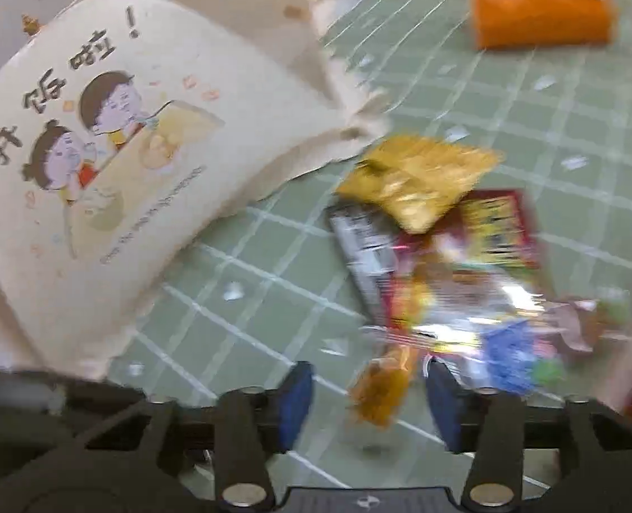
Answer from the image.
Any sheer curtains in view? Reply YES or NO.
NO
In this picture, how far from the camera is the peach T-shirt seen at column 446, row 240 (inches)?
not found
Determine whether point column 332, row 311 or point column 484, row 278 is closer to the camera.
point column 484, row 278
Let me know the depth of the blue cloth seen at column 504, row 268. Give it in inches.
blue cloth not found
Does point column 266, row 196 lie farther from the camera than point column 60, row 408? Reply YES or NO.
YES
